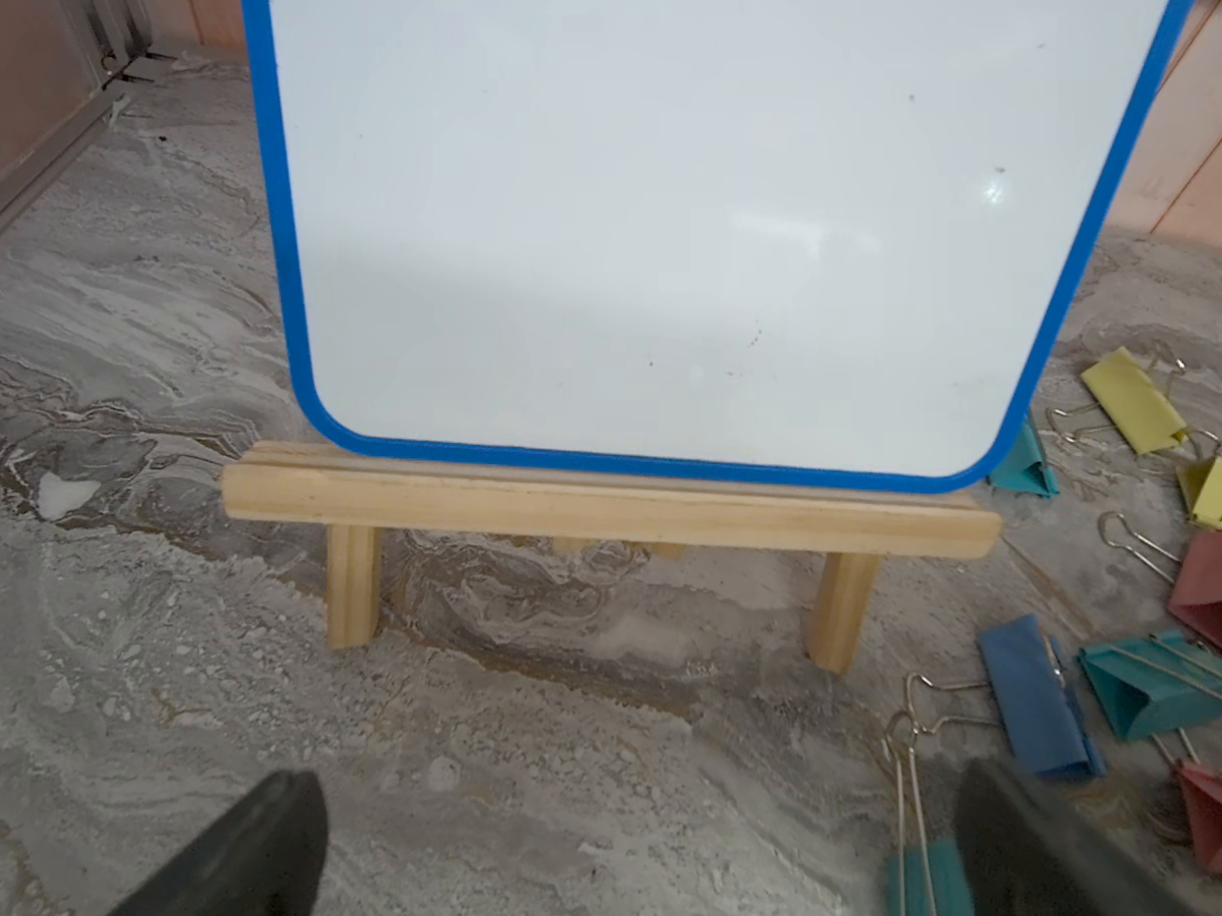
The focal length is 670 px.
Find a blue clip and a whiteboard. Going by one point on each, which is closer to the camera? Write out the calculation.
Blue clip: at (1043, 715), depth ≈ 24.6 cm
Whiteboard: at (708, 72), depth ≈ 15.5 cm
Compare the depths: 15.5 < 24.6
Answer: whiteboard
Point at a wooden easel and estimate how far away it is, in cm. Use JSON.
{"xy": [294, 481], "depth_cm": 17.6}
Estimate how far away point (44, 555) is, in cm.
23.8
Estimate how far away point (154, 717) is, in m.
0.21
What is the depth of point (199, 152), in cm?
38.0
